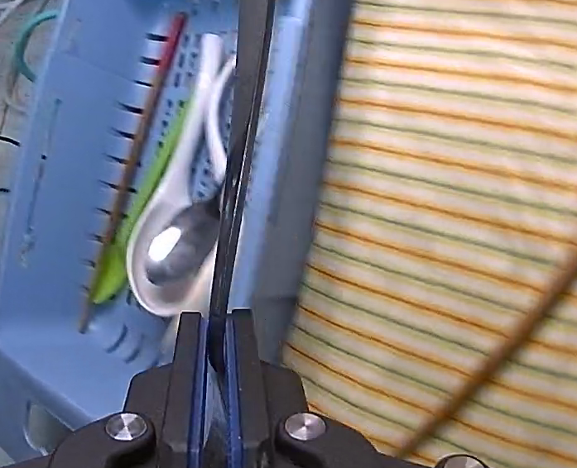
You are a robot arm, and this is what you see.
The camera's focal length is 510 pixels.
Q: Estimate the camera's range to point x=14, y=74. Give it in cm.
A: 44.7 centimeters.
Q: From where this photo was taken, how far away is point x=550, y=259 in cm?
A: 17.1 centimeters.
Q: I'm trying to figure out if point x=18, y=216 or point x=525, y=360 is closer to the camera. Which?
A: Point x=525, y=360.
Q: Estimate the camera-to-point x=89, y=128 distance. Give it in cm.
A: 30.0 centimeters.
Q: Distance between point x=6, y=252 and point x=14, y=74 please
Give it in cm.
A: 27.3 centimeters.
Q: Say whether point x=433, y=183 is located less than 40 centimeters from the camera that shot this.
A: Yes.
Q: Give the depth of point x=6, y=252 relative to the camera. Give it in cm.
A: 26.8 centimeters.
